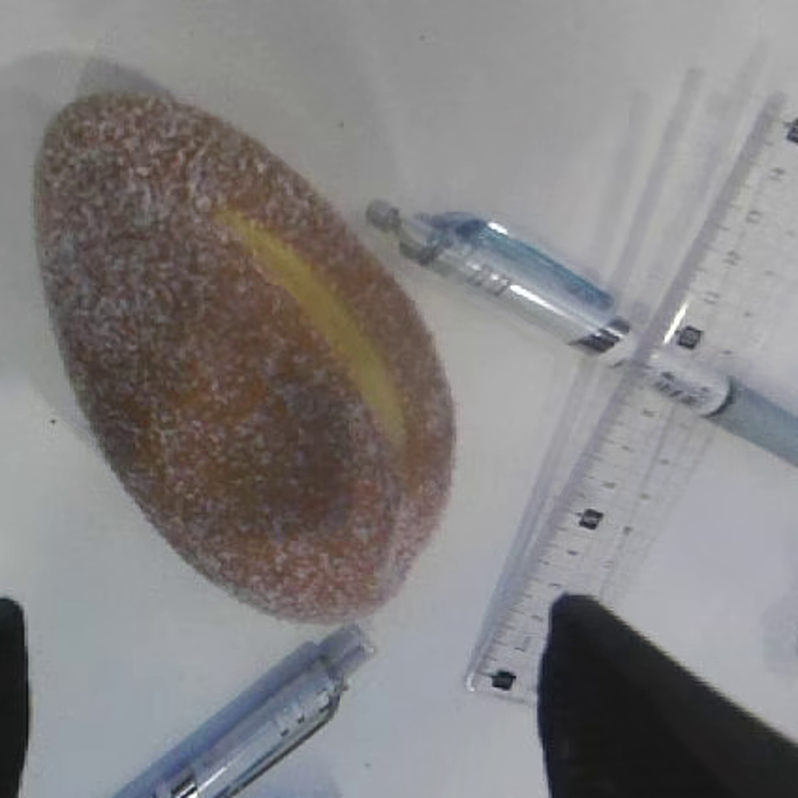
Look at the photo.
<question>How far must the fingertips go to be at the bread? I need it in centimetres.</question>
<answer>4.8</answer>
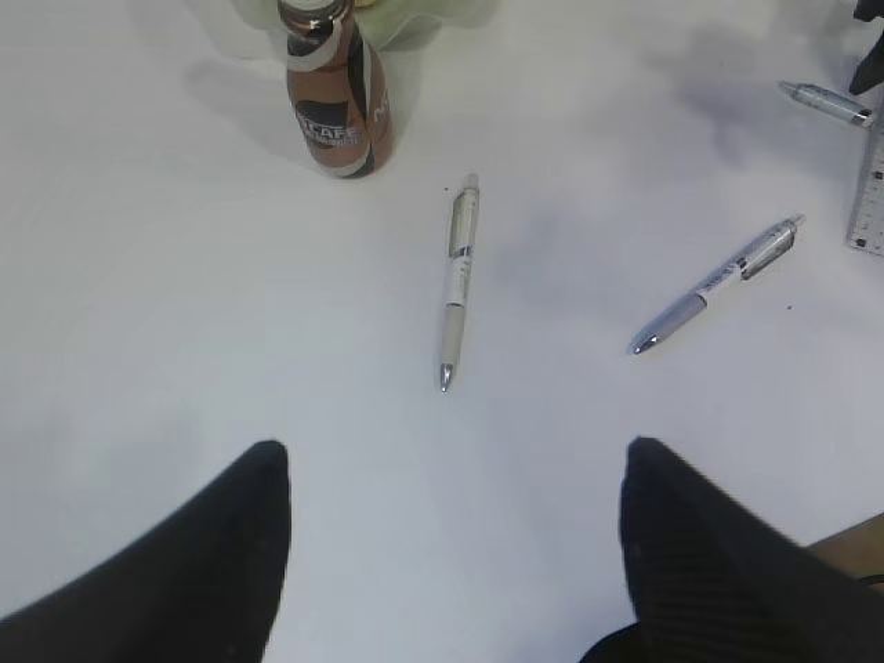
<question>How far must the fingertips go to be at the pen? I need it in centimetres.</question>
<answer>31.4</answer>
